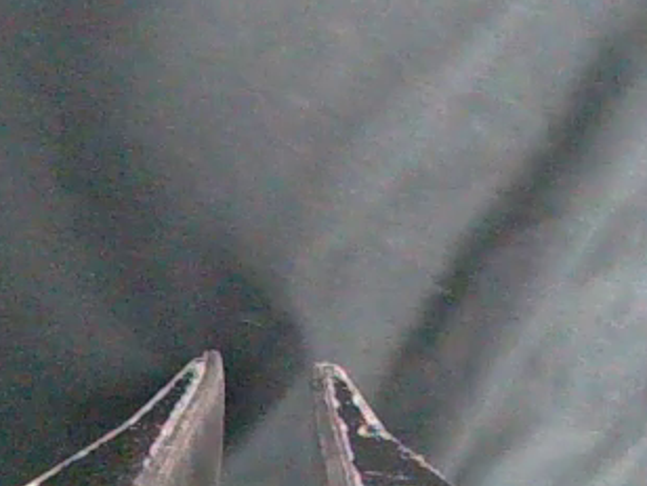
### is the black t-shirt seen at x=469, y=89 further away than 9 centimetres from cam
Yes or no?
Yes

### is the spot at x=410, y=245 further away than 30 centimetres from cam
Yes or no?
No

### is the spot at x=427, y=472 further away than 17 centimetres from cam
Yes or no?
No

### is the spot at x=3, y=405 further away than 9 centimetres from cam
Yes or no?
Yes

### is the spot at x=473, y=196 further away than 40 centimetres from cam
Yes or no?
No

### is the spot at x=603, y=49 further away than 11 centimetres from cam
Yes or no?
Yes

